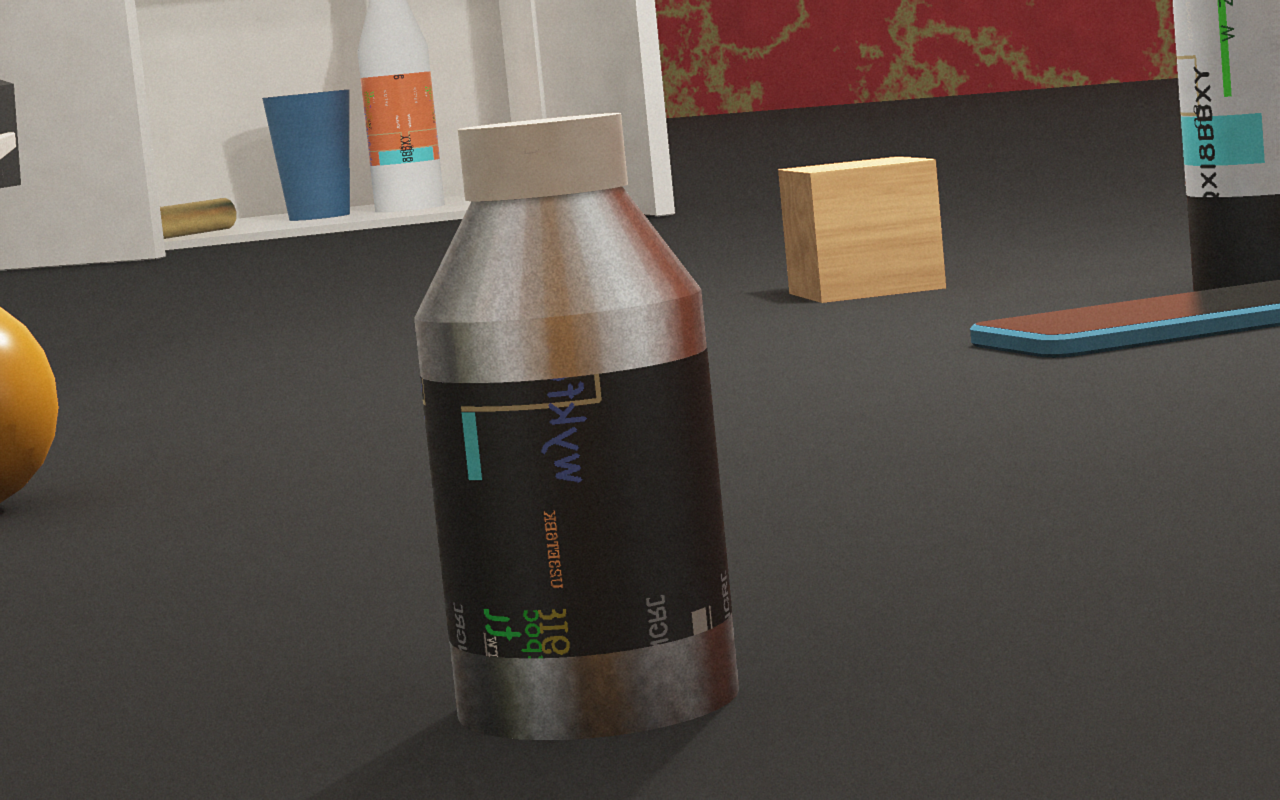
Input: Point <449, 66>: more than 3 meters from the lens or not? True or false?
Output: false
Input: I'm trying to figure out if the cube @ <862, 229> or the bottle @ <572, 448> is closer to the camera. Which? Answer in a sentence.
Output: That's the bottle.
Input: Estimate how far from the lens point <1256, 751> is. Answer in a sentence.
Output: The depth is 0.418 meters.
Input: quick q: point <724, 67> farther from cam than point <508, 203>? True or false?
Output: true
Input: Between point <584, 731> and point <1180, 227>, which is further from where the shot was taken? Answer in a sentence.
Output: Point <1180, 227> is deeper.
